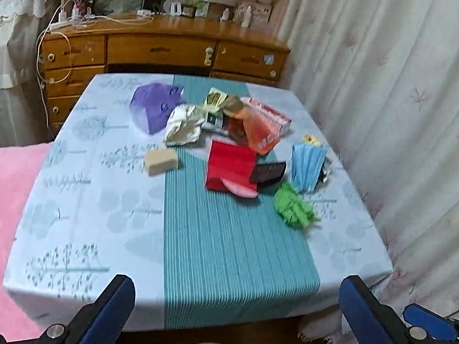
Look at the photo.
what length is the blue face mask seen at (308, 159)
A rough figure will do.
4 in
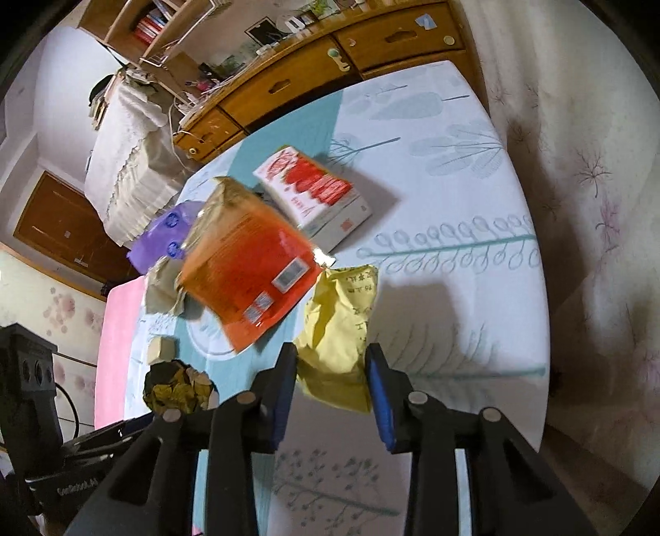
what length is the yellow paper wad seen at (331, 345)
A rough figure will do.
3 in
